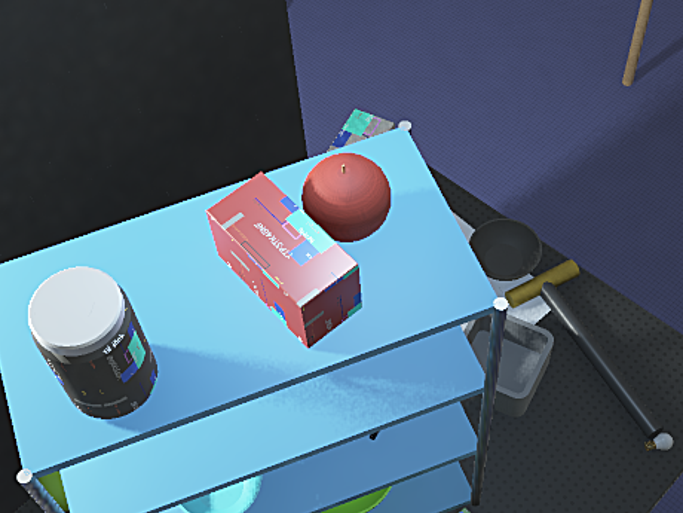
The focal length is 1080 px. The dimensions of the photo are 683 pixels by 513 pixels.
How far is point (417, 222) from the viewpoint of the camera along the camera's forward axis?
1040 mm

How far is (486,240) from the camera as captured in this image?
162.6 cm

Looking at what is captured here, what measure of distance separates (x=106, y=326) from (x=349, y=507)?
65.0cm

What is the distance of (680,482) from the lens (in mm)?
2369

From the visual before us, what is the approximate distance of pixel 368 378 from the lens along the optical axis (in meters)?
1.140

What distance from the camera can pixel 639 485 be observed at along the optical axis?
1423 millimetres

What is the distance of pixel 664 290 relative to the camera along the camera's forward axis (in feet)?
8.628

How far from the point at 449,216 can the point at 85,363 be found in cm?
38.3

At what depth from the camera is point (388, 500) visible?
4.641 ft

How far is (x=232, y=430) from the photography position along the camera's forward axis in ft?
3.661

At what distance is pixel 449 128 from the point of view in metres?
2.940

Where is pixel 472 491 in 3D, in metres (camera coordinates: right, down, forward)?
(0.168, 0.300, 1.378)

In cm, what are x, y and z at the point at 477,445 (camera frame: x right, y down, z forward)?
(15.8, 21.9, 125.7)

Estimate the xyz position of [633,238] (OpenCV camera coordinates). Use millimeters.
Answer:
(724, -44, 2715)
